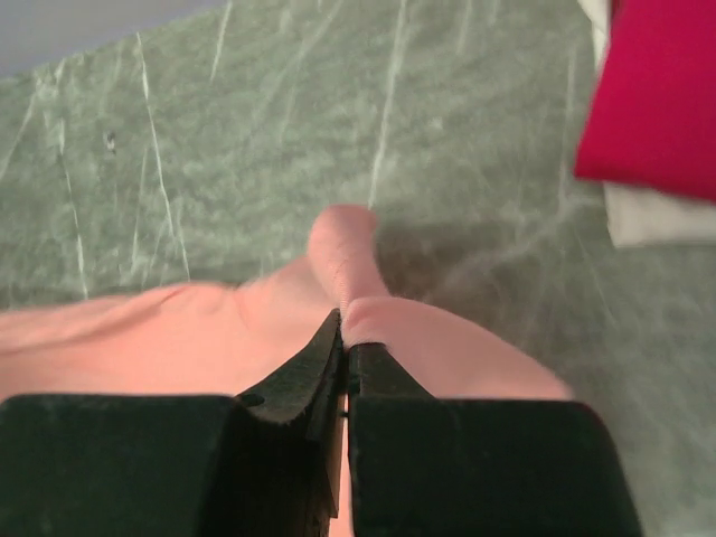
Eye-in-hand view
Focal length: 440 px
Out of the surface at (x=130, y=189) and the surface at (x=695, y=90), closest to the camera is the surface at (x=695, y=90).
Out of the surface at (x=186, y=384) and the surface at (x=478, y=371), closest to the camera is the surface at (x=478, y=371).
Out of the surface at (x=667, y=125) and the surface at (x=345, y=351), closest to the camera is the surface at (x=345, y=351).
The actual distance between the surface at (x=631, y=358) and the surface at (x=478, y=371) is close to 0.108 metres.
From the viewpoint of this photo, the surface at (x=631, y=358) is 0.242 metres away.
